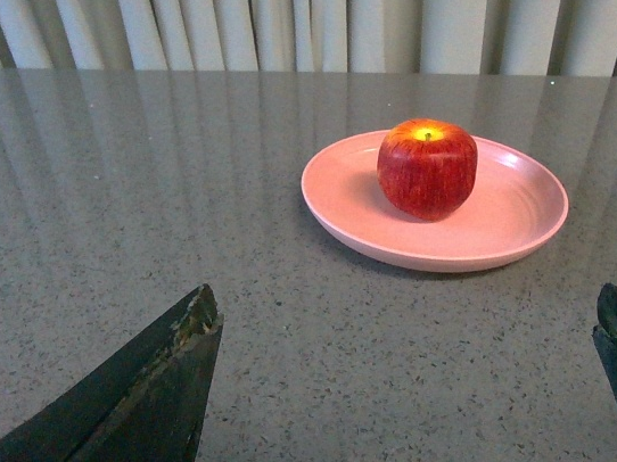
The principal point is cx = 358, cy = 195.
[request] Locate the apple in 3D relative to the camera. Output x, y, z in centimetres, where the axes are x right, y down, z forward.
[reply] (4.6, -2.6, 29.9)
